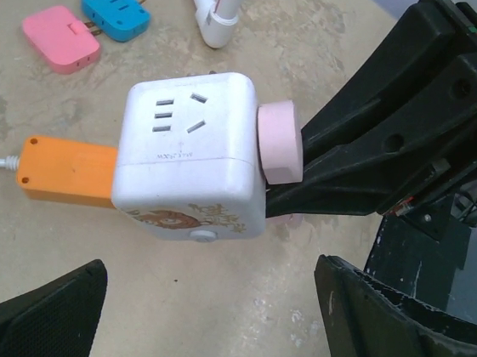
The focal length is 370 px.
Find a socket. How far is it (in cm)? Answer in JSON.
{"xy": [65, 170], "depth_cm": 31.3}
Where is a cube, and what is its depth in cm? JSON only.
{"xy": [189, 161], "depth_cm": 13.5}
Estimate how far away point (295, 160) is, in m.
0.148
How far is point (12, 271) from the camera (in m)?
0.302
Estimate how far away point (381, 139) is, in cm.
16.5
